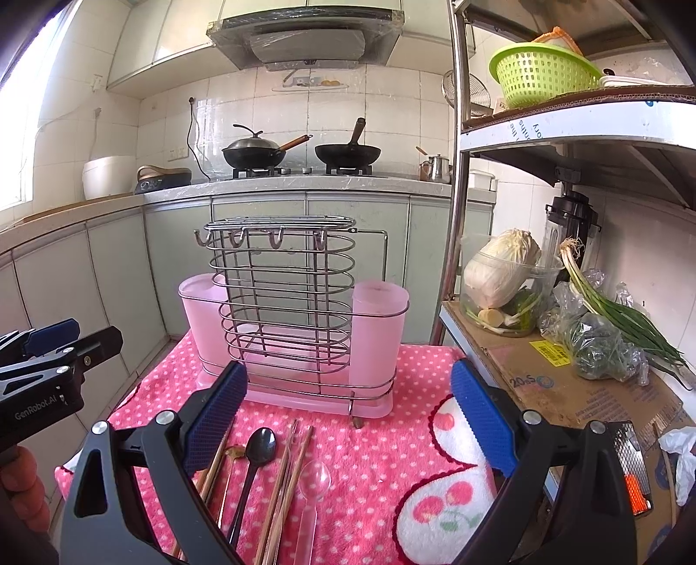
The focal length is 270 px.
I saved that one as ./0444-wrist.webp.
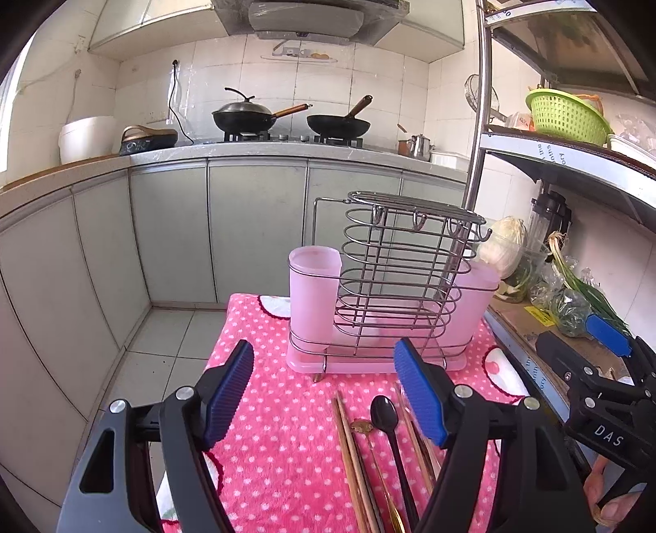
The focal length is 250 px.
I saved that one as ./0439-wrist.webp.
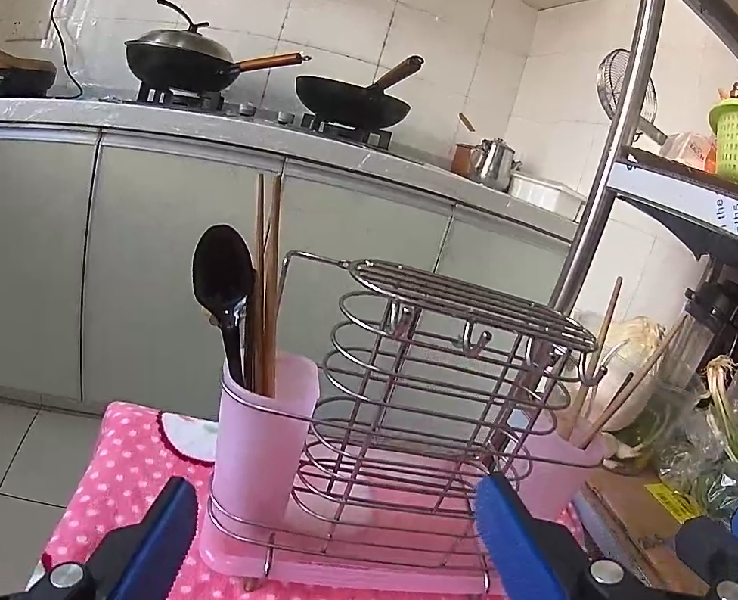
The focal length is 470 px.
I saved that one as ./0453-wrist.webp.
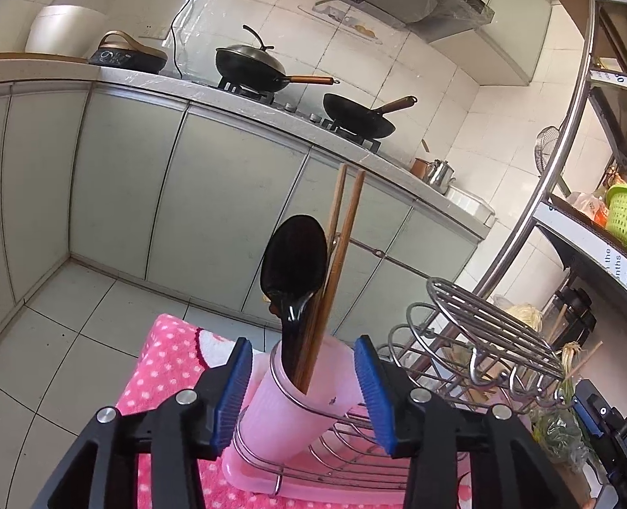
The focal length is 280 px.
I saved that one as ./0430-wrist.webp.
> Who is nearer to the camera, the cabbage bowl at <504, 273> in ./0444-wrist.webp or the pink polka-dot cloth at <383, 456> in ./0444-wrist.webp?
the pink polka-dot cloth
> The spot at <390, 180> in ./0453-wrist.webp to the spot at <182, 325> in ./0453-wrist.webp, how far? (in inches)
about 22.2 inches
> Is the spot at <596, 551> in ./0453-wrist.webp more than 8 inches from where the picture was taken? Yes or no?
yes
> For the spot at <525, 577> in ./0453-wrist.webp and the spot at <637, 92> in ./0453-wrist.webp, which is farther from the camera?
the spot at <637, 92> in ./0453-wrist.webp
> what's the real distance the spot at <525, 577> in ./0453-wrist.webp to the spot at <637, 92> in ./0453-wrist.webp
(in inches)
about 26.9 inches
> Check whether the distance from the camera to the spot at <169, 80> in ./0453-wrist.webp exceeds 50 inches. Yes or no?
no
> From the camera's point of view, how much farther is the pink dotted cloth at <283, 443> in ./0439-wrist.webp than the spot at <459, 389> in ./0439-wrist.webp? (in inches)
about 6.4 inches
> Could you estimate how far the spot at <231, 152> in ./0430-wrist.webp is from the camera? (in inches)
about 30.4 inches
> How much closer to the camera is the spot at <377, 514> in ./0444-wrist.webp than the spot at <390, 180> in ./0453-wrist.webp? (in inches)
31.8 inches
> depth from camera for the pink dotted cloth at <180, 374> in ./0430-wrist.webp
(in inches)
about 10.4 inches
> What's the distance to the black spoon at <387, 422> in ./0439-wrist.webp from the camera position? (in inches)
about 10.3 inches
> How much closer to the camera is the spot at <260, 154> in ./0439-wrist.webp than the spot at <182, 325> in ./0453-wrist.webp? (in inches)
6.4 inches
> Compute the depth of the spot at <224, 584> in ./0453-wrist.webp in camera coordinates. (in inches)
about 11.1 inches
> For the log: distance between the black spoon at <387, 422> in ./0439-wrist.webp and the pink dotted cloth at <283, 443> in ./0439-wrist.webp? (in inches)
about 4.9 inches
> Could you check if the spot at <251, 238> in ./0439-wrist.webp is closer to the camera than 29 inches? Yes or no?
no
